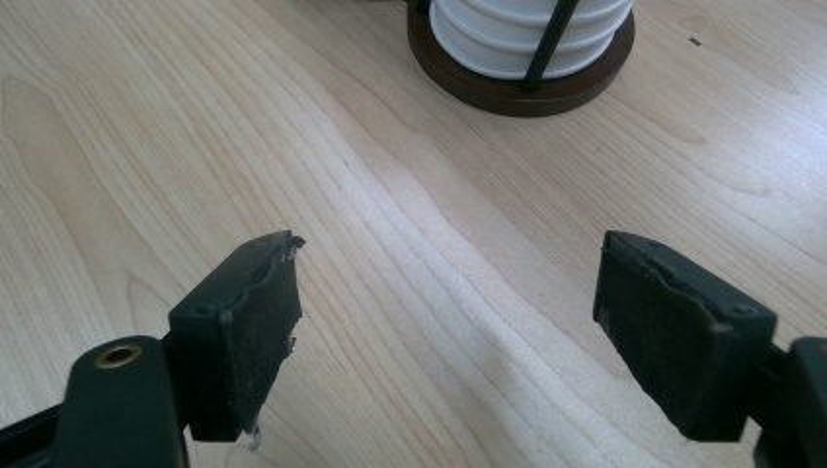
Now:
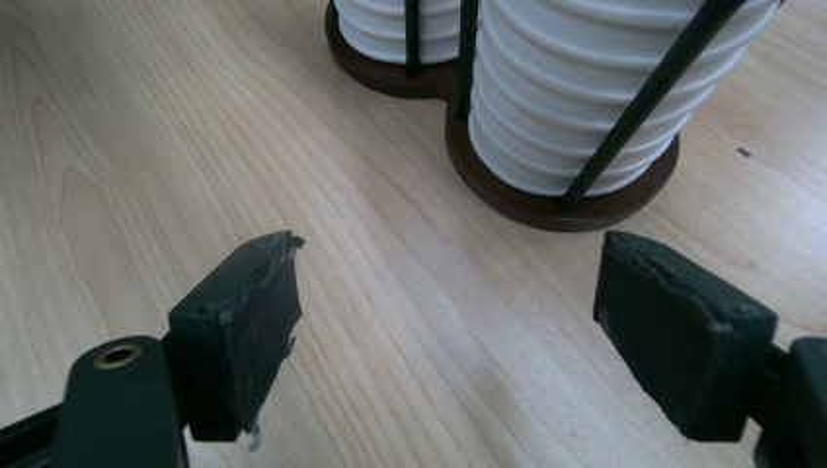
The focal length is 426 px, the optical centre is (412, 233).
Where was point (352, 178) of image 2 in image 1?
[314, 76]
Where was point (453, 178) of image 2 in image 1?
[417, 73]
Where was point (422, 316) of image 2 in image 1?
[391, 199]
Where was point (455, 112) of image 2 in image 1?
[416, 7]
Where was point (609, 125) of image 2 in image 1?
out of view
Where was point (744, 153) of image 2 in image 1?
[694, 42]
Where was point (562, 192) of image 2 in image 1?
[523, 73]
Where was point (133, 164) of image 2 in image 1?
[81, 70]
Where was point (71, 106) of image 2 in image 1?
[1, 12]
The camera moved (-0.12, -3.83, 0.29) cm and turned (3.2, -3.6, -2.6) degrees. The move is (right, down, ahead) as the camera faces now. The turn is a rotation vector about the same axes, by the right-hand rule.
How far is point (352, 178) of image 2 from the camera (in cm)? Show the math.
Same point in image 1: (314, 76)
Lens distortion: small
Without the rotation = (314, 76) rotated by (-3.2, 3.6, 2.6) degrees = (350, 101)
Shift in y = 101 − 178 = -77 px
Pixels from centre = 101 − 233 = -132 px
Depth = (focal length × move down − pixels from centre × move ahead) ÷ shift = (426 × (-3.83) − (-132) × 0.29) ÷ (-77) = (-1631.58 − (-38.28)) ÷ (-77) = -1593.3 ÷ (-77) = 20.7 cm
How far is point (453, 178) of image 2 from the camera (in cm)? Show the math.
Same point in image 1: (417, 73)
Lens distortion: small
Without the rotation = (417, 73) rotated by (-3.2, 3.6, 2.6) degrees = (450, 100)
Shift in y = 100 − 178 = -78 px
Pixels from centre = 100 − 233 = -133 px
Depth = (focal length × move down − pixels from centre × move ahead) ÷ shift = (426 × (-3.83) − (-133) × 0.29) ÷ (-78) = (-1631.58 − (-38.57)) ÷ (-78) = -1593.01 ÷ (-78) = 20.4 cm
